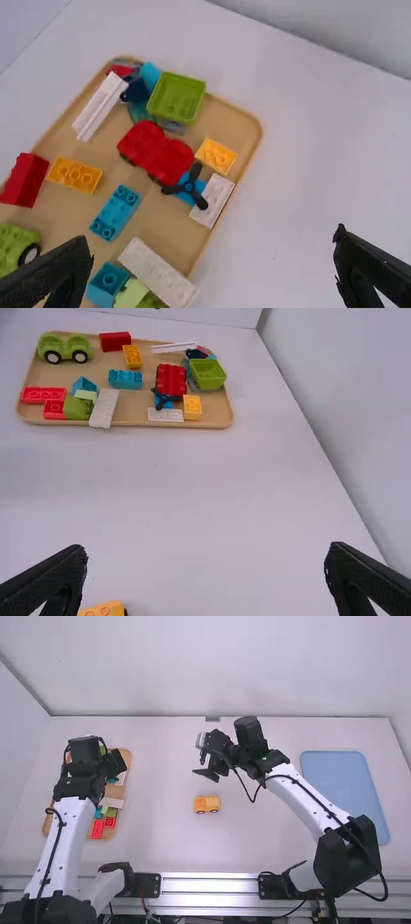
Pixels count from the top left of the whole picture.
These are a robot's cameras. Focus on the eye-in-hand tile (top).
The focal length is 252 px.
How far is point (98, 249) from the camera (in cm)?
30.5
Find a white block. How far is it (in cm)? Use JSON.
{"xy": [212, 200], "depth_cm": 31.7}
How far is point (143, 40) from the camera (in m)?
0.421
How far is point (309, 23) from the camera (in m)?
0.425
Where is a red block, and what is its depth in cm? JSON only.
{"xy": [24, 180], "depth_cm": 30.2}
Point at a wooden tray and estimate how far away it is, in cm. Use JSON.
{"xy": [241, 122], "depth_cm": 36.7}
